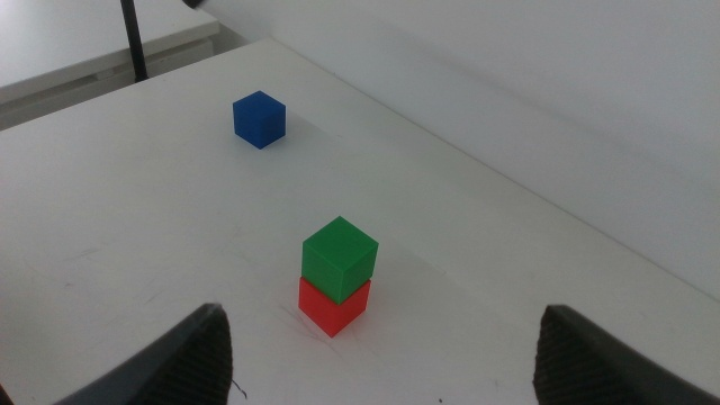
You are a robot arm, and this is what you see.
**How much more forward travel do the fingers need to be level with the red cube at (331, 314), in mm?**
The red cube at (331, 314): 326 mm.

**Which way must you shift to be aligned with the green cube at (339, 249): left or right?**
The green cube at (339, 249)? left.

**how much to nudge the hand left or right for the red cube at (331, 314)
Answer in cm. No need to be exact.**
Close to 4 cm to the left.

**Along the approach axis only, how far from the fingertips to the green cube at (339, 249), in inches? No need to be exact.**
Still 12 in.

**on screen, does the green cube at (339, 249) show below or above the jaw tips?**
The green cube at (339, 249) appears above the jaw tips in the shot.

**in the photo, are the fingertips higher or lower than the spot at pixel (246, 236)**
In the photo, the fingertips appear lower than the spot at pixel (246, 236).

